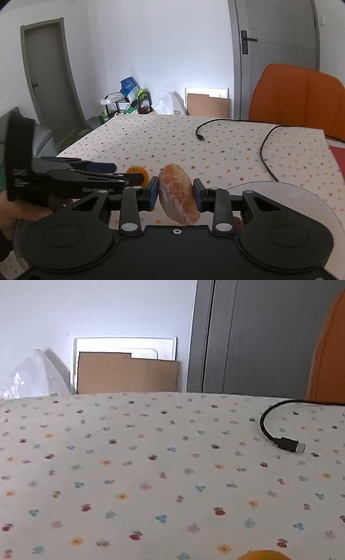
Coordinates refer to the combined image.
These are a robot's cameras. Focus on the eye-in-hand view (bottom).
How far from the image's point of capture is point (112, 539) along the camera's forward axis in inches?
8.01

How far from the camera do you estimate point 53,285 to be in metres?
1.474

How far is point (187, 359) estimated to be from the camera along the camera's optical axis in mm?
1617

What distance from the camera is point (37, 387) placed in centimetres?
139.7

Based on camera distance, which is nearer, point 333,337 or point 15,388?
point 333,337

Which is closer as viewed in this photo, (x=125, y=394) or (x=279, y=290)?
(x=125, y=394)

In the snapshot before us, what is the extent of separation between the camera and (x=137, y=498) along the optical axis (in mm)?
240

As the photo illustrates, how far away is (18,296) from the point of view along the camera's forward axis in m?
1.487

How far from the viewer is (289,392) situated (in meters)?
1.644

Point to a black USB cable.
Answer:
(285, 443)

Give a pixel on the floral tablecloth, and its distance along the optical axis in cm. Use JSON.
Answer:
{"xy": [108, 482], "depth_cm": 25.6}

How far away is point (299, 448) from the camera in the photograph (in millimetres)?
302

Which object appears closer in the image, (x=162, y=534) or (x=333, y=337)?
(x=162, y=534)

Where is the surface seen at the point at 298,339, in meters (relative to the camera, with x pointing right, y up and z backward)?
(0.556, 0.382, -1.542)

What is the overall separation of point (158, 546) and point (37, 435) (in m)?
0.181

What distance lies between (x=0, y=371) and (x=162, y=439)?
159.3cm

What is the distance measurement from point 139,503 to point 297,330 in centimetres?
148.8

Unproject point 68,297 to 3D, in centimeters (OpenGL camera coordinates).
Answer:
(-48.0, 56.0, -150.0)

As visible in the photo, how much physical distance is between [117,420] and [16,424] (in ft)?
0.355
